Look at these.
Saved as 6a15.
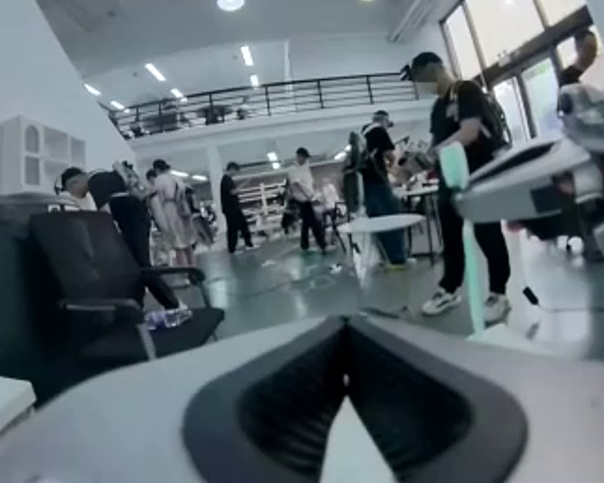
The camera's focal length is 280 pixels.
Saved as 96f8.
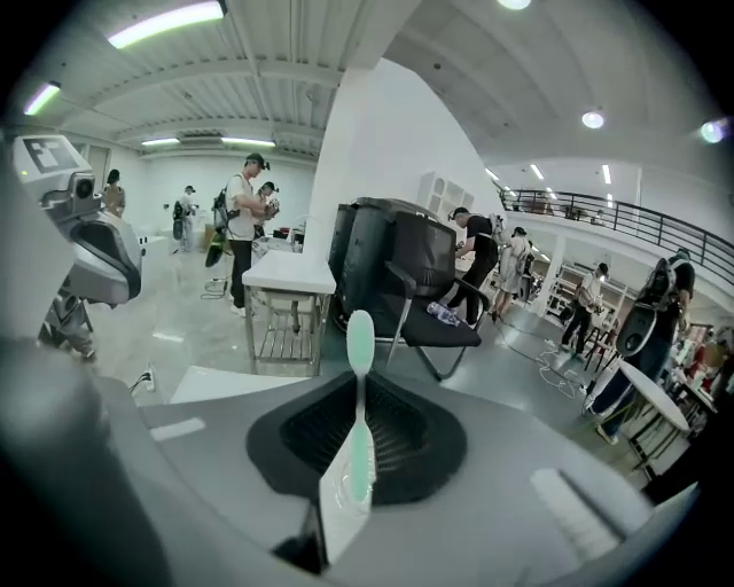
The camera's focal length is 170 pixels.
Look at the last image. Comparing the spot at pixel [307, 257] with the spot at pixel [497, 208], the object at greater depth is the spot at pixel [497, 208].
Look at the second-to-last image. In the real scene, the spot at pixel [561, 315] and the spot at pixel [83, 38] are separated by 9.00 m, point to point.
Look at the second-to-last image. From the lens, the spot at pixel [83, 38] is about 4.65 m away.
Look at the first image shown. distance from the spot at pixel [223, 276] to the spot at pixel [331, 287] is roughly 1.68 m
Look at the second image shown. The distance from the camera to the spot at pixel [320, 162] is 1.27 m.
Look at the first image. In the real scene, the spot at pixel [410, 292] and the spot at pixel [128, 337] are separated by 1.90 m, point to point.
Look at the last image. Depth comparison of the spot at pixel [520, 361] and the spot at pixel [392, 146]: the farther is the spot at pixel [392, 146].
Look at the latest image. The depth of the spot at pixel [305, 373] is 1.17 m.
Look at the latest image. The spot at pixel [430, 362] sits 1.18 m from the camera.
